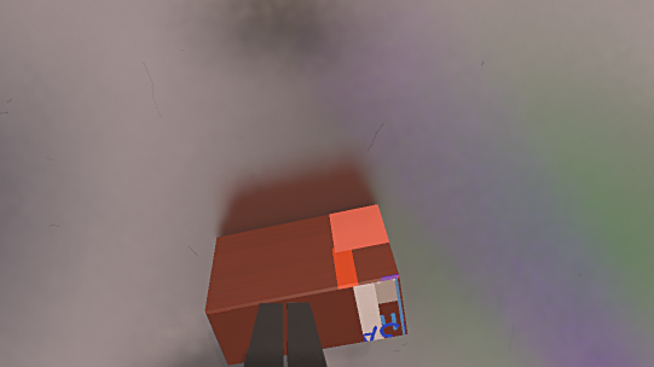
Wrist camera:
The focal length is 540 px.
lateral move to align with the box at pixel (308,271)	Right 0.9 cm
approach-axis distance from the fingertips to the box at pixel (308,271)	7.2 cm
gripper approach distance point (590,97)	10.8 cm
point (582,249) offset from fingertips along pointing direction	11.0 cm
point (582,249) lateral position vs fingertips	Right 13.3 cm
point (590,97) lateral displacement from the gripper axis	Right 11.4 cm
